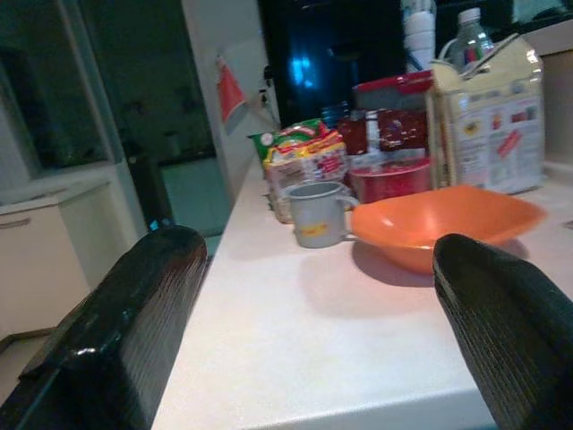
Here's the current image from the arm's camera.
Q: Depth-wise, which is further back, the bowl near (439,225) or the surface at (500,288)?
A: bowl near (439,225)
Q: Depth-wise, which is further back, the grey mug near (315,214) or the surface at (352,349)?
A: grey mug near (315,214)
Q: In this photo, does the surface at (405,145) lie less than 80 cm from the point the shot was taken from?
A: yes
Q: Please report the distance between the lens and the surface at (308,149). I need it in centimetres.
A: 63.3
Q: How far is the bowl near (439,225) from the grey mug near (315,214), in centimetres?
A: 15.9
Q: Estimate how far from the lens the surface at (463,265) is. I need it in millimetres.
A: 86
